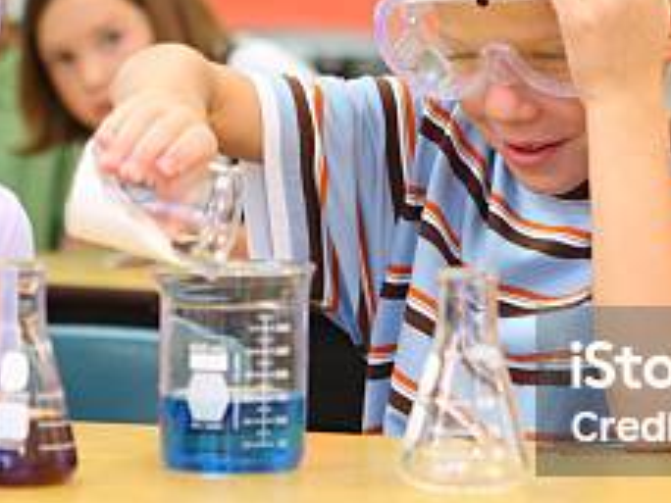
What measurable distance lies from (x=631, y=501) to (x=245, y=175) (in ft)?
2.33

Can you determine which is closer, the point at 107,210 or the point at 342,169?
the point at 107,210

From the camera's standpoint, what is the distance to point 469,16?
6.60ft

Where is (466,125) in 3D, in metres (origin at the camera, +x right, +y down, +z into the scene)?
(0.12, -0.12, 2.22)

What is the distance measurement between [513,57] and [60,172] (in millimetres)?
2688

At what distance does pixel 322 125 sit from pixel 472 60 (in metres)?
0.23

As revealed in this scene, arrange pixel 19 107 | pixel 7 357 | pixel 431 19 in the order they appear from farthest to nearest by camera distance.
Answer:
pixel 19 107 > pixel 431 19 > pixel 7 357

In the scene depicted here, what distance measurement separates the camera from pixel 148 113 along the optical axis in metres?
1.85

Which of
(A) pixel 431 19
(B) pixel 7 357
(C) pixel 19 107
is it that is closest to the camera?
(B) pixel 7 357

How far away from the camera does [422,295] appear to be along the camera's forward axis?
215 centimetres

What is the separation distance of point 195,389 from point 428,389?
167 mm

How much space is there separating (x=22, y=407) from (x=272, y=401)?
0.60ft

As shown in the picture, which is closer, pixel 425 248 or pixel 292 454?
pixel 292 454

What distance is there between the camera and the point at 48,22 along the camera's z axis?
440 cm

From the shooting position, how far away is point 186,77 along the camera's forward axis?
207 cm

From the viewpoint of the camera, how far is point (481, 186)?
2181 mm

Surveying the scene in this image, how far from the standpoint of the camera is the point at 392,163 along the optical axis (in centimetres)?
223

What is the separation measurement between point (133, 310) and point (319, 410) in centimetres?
79

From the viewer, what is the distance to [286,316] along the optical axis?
1.72 meters

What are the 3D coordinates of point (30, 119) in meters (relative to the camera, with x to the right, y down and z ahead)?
(-0.57, -0.25, 4.47)

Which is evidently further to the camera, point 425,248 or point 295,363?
point 425,248

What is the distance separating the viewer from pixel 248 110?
7.18 ft

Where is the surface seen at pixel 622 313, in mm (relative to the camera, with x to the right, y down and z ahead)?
(212, 46, 1761)
